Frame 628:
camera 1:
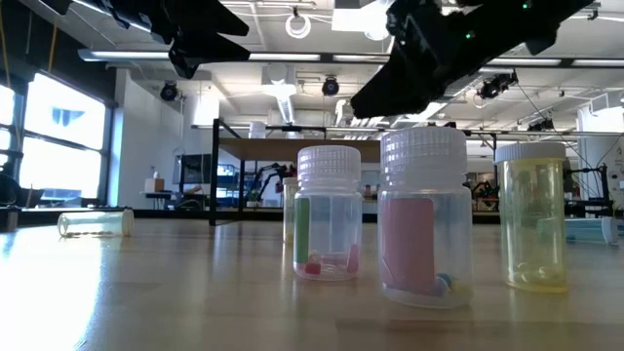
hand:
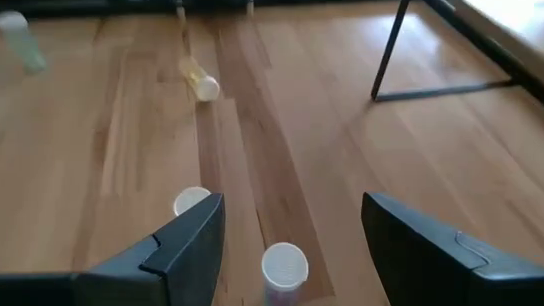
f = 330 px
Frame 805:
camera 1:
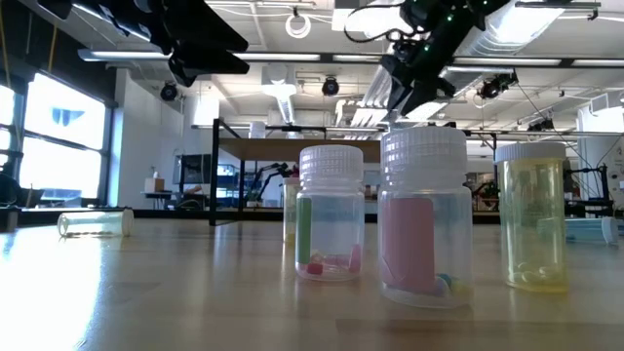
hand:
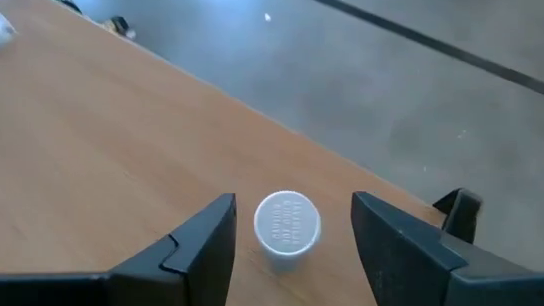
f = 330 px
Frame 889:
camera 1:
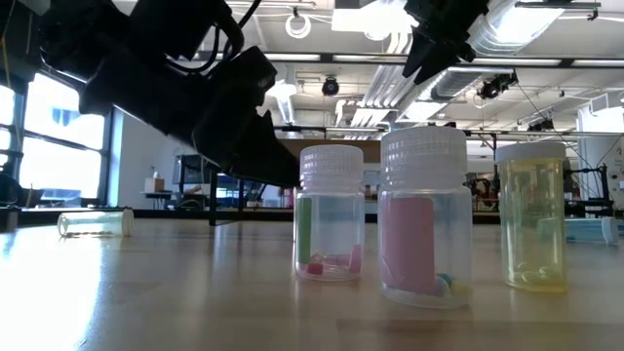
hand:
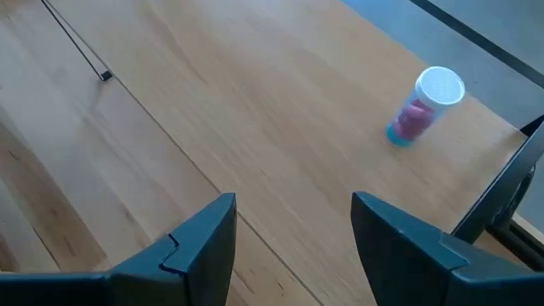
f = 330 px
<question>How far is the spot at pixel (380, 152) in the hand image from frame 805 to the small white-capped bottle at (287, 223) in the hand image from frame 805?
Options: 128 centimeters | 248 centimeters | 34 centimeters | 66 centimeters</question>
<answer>128 centimeters</answer>
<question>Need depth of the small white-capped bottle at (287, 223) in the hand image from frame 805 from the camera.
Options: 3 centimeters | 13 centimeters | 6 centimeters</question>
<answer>13 centimeters</answer>
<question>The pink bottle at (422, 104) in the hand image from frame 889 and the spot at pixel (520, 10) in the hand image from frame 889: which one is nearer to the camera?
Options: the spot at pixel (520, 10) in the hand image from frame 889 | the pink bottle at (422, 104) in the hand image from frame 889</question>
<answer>the pink bottle at (422, 104) in the hand image from frame 889</answer>
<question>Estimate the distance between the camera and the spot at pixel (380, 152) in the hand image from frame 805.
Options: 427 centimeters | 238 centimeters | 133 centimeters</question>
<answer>133 centimeters</answer>
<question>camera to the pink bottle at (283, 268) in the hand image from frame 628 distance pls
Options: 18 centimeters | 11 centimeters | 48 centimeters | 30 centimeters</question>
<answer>18 centimeters</answer>
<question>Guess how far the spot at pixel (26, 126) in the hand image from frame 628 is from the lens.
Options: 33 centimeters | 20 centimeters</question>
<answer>33 centimeters</answer>
